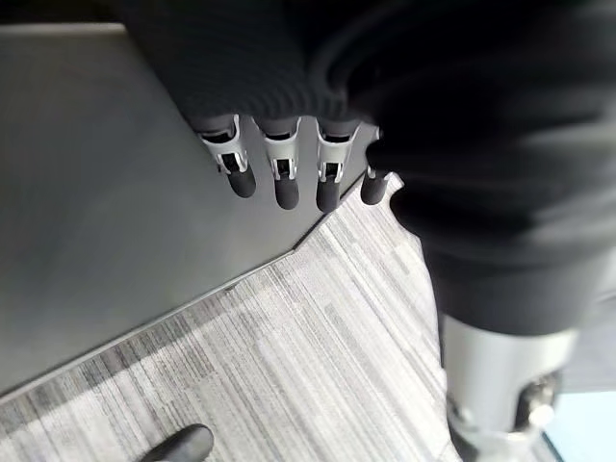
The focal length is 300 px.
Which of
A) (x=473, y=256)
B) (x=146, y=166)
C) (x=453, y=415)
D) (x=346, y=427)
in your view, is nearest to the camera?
(x=473, y=256)

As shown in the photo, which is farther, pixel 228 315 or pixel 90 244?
pixel 228 315

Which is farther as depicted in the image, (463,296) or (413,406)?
(413,406)

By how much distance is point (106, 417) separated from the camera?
18.89 inches

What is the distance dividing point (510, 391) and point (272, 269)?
0.634 meters

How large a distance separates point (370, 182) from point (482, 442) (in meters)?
0.136

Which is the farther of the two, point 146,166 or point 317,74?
point 146,166

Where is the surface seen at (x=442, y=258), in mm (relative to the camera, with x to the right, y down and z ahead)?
(29, 2, 69)

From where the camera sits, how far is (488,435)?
98 mm

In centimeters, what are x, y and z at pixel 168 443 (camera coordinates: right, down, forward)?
(-23.4, 31.1, 48.4)

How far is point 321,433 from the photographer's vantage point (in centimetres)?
59.1

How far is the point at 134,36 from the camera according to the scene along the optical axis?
0.067 metres

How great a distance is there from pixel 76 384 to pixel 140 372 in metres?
0.090

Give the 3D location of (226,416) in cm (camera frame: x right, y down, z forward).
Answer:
(-15.8, 29.9, 54.2)

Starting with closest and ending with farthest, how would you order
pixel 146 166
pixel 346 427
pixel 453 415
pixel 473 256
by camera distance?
pixel 473 256 < pixel 453 415 < pixel 146 166 < pixel 346 427

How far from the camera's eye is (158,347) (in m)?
0.546

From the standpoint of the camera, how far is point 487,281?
0.061m

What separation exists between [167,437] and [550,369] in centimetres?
59.2

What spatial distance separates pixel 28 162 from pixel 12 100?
0.093 feet

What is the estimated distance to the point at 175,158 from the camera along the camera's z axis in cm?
14.8

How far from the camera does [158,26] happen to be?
0.062 m

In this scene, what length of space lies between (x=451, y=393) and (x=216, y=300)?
1.896 feet

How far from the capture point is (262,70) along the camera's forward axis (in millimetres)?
66
